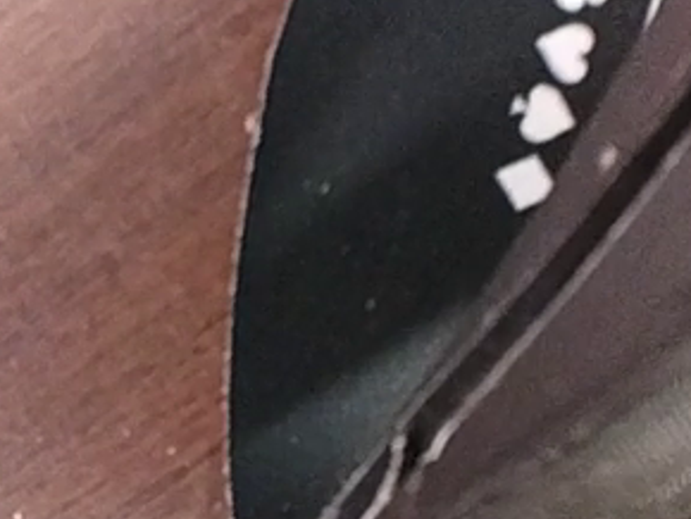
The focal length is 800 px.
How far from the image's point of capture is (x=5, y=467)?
0.12 m

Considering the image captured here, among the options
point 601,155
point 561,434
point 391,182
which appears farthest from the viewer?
point 391,182

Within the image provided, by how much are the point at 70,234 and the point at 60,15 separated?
0.109 feet

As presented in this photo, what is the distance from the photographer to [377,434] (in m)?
0.12

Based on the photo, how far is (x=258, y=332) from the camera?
0.377ft

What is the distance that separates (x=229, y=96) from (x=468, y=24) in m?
0.04

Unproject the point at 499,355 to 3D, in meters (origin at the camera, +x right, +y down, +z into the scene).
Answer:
(0.012, 0.008, 0.063)

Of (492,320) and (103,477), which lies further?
(103,477)

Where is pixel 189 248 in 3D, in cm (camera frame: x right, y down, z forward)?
(-2.3, -0.2, 11.6)

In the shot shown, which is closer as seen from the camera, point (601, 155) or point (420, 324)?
point (601, 155)

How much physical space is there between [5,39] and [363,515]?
87mm

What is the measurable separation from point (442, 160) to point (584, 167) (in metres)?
0.05

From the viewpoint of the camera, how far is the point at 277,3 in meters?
0.12

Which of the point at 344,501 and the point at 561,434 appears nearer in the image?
the point at 561,434

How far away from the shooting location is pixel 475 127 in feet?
0.38

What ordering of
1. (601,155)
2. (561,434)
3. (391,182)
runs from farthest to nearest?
(391,182)
(601,155)
(561,434)

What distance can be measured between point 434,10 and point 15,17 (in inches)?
2.49

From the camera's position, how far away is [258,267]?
11.4cm

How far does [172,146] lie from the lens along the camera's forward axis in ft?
0.38

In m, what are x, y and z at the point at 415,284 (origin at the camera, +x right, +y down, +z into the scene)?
(0.010, 0.004, 0.116)

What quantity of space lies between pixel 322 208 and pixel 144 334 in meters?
0.03

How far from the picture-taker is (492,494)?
0.04 metres

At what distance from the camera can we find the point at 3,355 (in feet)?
0.38
